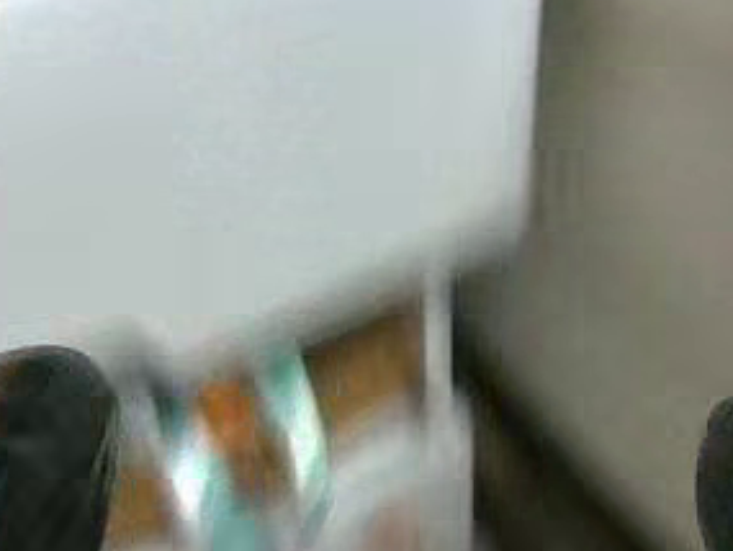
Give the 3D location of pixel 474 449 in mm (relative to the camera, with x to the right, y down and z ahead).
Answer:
(53, 87, 520)

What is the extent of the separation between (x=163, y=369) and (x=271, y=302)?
0.145 ft

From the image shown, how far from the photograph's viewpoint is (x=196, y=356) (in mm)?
367

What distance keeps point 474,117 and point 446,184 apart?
0.027 meters

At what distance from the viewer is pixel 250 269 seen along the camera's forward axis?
0.356m

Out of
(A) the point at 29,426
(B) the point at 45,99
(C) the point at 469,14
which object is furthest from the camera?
(C) the point at 469,14

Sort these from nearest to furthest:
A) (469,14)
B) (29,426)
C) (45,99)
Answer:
(29,426), (45,99), (469,14)

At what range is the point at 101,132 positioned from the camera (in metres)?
0.299

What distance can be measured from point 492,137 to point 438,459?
0.194m

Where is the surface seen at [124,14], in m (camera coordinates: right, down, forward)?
(-0.065, -0.069, 0.285)

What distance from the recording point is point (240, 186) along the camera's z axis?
1.098ft

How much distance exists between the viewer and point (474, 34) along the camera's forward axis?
1.140ft

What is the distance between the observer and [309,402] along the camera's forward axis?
43.3 centimetres

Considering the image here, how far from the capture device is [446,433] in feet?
1.653

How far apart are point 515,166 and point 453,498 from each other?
0.697ft

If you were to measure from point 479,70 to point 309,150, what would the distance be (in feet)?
0.212

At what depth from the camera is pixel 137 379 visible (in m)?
0.357

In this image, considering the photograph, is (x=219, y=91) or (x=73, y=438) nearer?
(x=73, y=438)

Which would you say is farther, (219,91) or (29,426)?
(219,91)

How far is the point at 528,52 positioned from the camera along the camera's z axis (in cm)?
36.1

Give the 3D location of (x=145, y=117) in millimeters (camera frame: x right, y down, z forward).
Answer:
(-64, -45, 304)

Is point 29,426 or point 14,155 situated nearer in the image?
point 29,426
